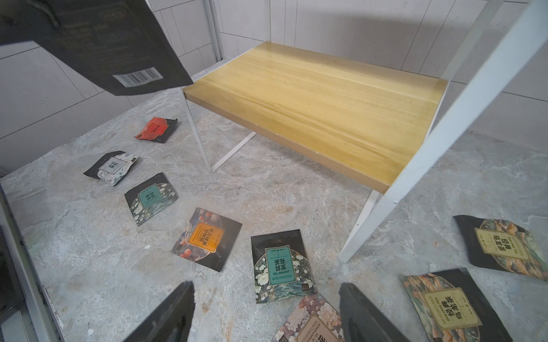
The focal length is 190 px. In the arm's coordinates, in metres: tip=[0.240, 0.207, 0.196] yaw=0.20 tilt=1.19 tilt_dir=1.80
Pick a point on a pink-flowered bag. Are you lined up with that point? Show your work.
Pink-flowered bag: at (311, 323)
Spot straight below the gripper: (278, 334)
Offset right in the image ~ 0.042 m
Offset up in the image ~ 0.010 m
Image right, in the arm's axes = (cos(yaw), sin(yaw)) = (cos(0.20), sin(0.20)) = (0.980, 0.199)
Image up, in the arm's axes = (-sin(yaw), cos(yaw)) = (-0.199, 0.980)
Move = offset right * image right + offset up * image up = 0.042 * (0.980, 0.199) + 0.010 * (-0.199, 0.980) = (0.039, 0.018) m
Goal = tip + move = (0.240, 0.207) + (0.039, 0.018) = (0.279, 0.225) m
Length of the move = sqrt(0.039**2 + 0.018**2) = 0.043 m
Lined up (within 0.02 m)? 0.043 >= 0.02, so no
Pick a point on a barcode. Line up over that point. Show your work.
Barcode: at (138, 77)
Spot straight below the gripper: (278, 334)
Offset right in the image ~ -0.121 m
Offset up in the image ~ 0.166 m
Image right, in the arm's axes = (cos(yaw), sin(yaw)) = (cos(0.20), sin(0.20)) = (0.980, 0.199)
Image up, in the arm's axes = (-sin(yaw), cos(yaw)) = (-0.199, 0.980)
Move = offset right * image right + offset up * image up = -0.121 * (0.980, 0.199) + 0.166 * (-0.199, 0.980) = (-0.152, 0.139) m
Goal = tip + move = (0.240, 0.207) + (-0.152, 0.139) = (0.088, 0.346) m
Length of the move = sqrt((-0.152)**2 + 0.139**2) = 0.206 m
Lined up to begin with (within 0.02 m)? 0.206 >= 0.02, so no
